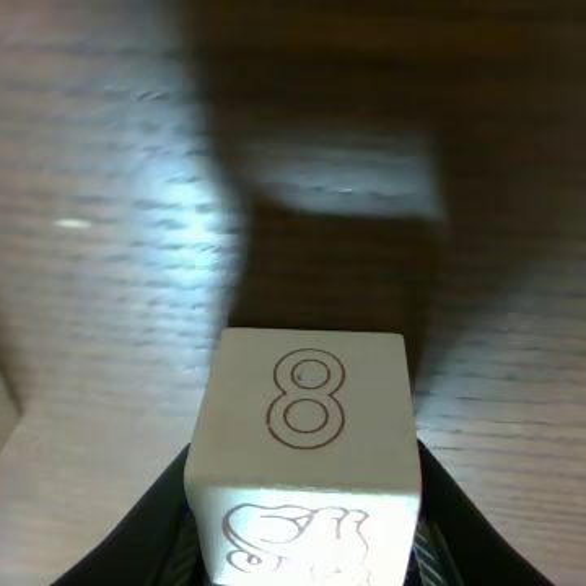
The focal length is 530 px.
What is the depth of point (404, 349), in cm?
8.9
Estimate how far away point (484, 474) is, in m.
0.108
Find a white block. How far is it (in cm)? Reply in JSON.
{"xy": [301, 471], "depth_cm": 6.8}
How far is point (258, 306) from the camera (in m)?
0.087
